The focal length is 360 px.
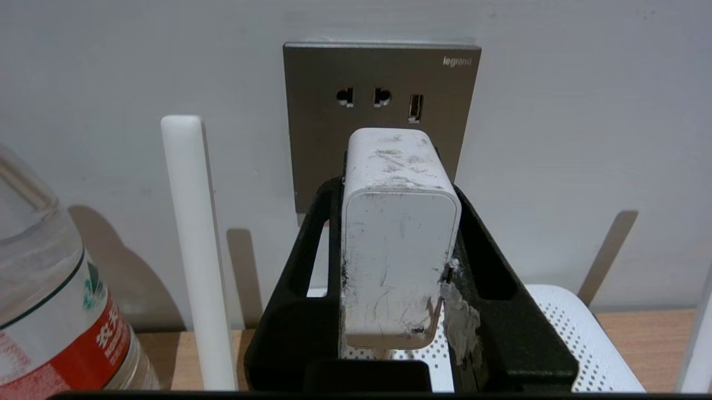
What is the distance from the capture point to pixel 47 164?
0.19m

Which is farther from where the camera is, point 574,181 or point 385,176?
point 574,181

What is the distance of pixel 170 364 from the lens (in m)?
0.23

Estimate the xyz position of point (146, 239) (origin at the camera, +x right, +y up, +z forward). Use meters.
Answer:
(-0.126, -0.021, 0.215)

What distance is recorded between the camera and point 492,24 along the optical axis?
16.9cm

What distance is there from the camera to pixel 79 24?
6.15 inches

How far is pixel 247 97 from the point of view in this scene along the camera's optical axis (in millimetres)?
177

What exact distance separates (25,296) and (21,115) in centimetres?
10.2

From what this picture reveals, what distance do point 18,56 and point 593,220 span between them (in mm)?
328

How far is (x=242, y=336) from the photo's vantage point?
252 mm

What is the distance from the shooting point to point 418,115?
0.585ft

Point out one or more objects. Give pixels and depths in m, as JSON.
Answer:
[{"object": "grey wall socket", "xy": [381, 105], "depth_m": 0.174}, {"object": "scuffed white adapter", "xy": [399, 238], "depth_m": 0.092}]

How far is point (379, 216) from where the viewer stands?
89 mm

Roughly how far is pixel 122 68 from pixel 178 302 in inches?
6.00

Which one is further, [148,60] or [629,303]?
[629,303]

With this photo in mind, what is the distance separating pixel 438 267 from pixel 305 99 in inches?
4.30

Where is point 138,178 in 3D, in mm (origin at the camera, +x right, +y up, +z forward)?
(-118, 15, 194)

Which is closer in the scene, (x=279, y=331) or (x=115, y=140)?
(x=279, y=331)
